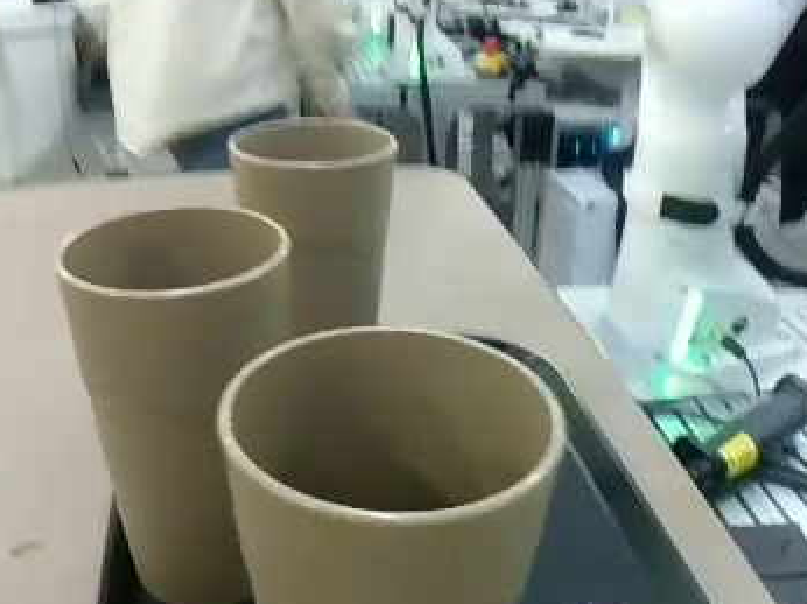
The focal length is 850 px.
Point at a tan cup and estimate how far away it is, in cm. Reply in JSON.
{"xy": [390, 453], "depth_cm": 26.6}
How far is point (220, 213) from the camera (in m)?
0.337
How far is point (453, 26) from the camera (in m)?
2.459
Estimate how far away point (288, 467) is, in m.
0.255
